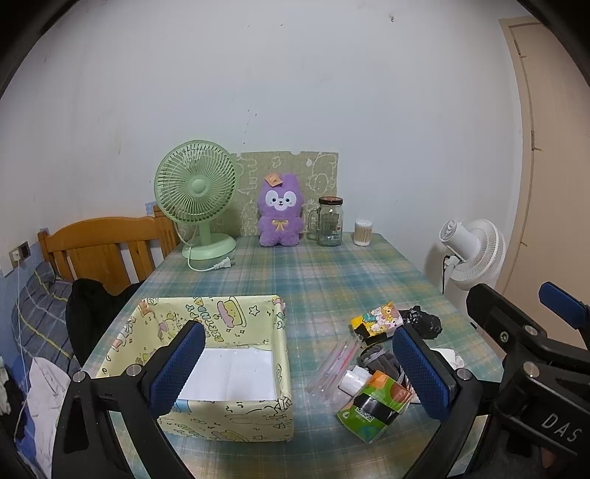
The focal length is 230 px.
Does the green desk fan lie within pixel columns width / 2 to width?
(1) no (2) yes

(1)

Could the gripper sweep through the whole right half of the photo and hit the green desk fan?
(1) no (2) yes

(1)

